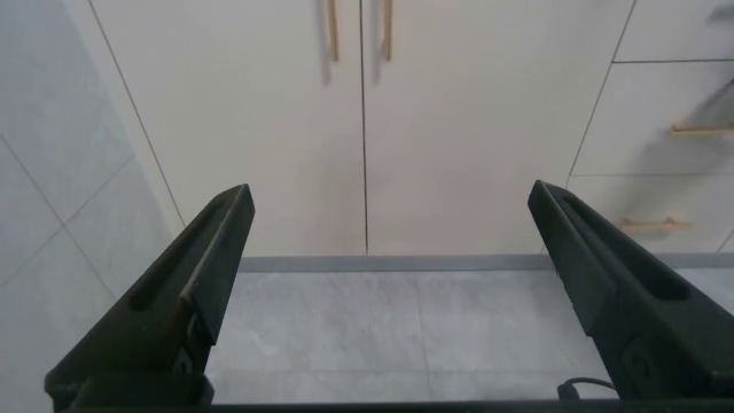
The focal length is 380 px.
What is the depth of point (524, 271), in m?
1.001
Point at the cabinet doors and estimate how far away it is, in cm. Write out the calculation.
Position in the image: (460, 115)
Edge pixels: (366, 127), (585, 127)
Apparent size = 585 - 366 = 219 px
Actual size ~ 40.3 cm
Depth = focal length * actual size / apparent size = 380 * 40.3 / 219 = 69.9 cm
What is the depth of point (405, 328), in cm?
88.1
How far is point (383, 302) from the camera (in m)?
0.942
